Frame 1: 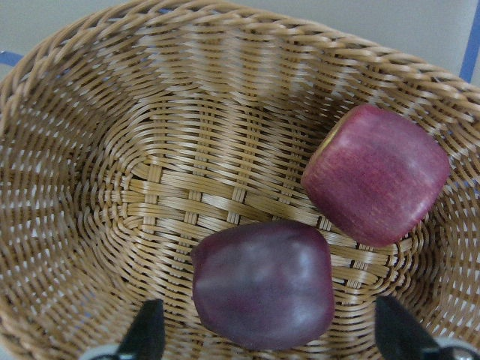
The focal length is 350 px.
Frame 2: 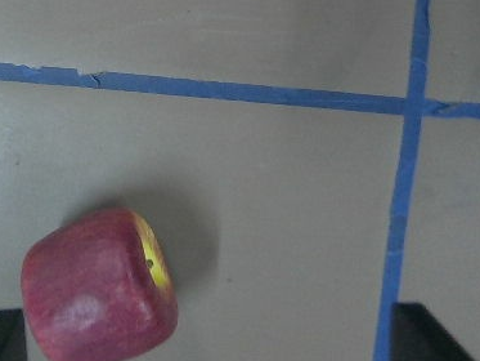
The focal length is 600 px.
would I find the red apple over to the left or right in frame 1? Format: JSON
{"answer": "right"}
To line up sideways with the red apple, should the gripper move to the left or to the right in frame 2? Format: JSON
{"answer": "left"}
